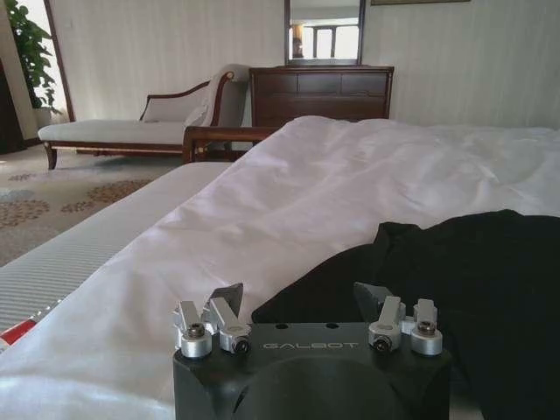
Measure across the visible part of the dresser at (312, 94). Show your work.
True size ≈ 114.3 cm
Opposite edges: (252, 98), (391, 90)
Size in the image = sqrt((391 - 252)^2 + (98 - 90)^2) = 139 px
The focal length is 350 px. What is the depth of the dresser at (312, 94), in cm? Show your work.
Depth = focal length * true size / size in the image = 350 * 114.3 / 139 = 287.8 cm
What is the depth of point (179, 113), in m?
3.42
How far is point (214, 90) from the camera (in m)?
2.70
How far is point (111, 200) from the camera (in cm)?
242.0
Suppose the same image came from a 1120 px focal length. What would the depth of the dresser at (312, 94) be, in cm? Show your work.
Depth = focal length * true size / size in the image = 1120 * 114.3 / 139 = 921.0 cm
